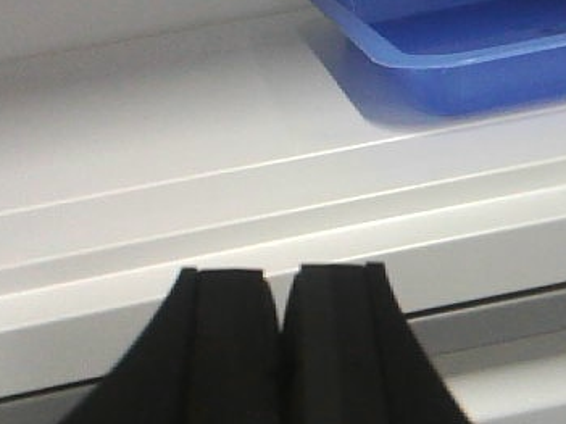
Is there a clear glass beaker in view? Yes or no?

No

What is the true 3D distance from the tray at 510,63 to point 316,353, in centimeters? Leave out the unit. Not visible? Then just say unknown.

25.1

